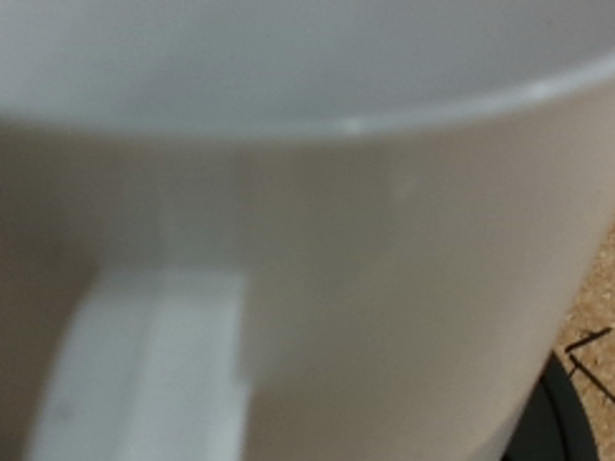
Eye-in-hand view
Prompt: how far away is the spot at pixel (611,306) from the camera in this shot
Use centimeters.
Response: 18.3

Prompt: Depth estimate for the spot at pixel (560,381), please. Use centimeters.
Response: 12.6

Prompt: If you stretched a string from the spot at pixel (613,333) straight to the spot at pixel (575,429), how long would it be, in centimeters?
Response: 6.4

